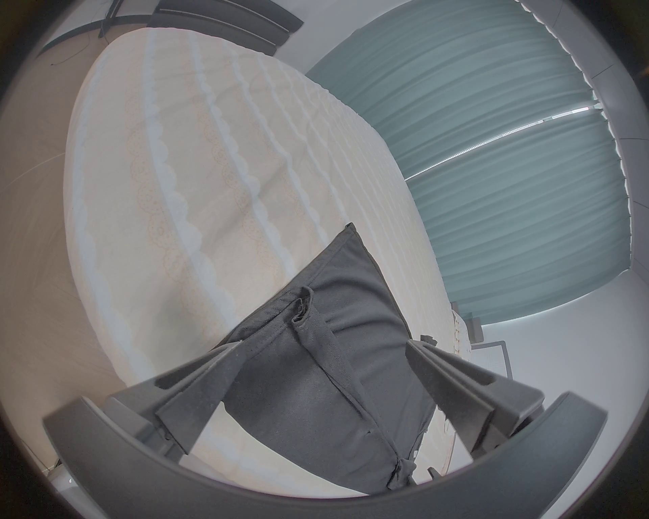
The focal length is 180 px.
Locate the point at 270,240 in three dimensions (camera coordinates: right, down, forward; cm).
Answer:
(-5.3, -2.0, 17.1)

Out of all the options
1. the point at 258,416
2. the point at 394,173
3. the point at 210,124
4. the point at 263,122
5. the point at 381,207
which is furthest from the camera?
the point at 394,173

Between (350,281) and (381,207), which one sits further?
(381,207)

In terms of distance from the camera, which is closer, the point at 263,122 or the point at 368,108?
the point at 263,122

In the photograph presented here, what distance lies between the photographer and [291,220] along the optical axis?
199mm

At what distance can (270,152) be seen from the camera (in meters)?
0.20

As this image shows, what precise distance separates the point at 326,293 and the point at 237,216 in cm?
12.6

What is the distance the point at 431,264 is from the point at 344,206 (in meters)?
0.83

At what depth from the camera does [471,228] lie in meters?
1.24

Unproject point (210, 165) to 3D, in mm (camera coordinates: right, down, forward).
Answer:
(-106, -89, 135)

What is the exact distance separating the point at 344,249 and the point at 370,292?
0.08 metres

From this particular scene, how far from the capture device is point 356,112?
1378 mm

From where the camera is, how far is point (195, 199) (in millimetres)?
121

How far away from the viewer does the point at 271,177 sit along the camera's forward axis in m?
0.19

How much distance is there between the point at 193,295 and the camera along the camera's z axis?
107 mm

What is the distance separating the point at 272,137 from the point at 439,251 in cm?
171.8

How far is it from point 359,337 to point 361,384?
65 mm

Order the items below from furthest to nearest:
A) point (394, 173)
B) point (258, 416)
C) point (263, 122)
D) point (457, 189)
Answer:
point (457, 189) > point (394, 173) > point (263, 122) > point (258, 416)

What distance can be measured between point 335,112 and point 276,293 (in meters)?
0.58

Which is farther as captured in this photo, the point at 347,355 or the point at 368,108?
the point at 368,108

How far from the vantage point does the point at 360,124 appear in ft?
2.18

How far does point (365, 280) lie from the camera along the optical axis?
0.27 m

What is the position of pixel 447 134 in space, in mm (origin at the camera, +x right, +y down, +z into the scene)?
(1029, -1037, 1062)
